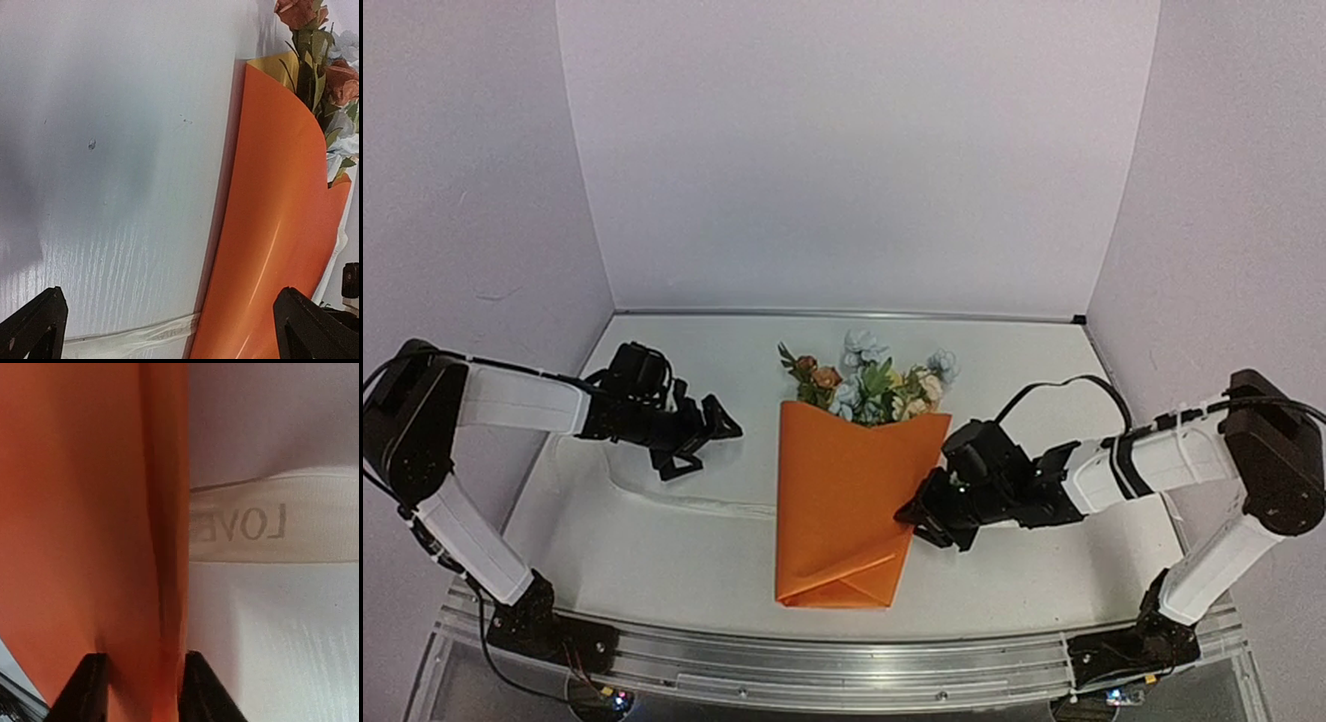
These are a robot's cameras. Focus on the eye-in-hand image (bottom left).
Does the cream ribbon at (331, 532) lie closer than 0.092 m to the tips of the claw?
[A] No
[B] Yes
B
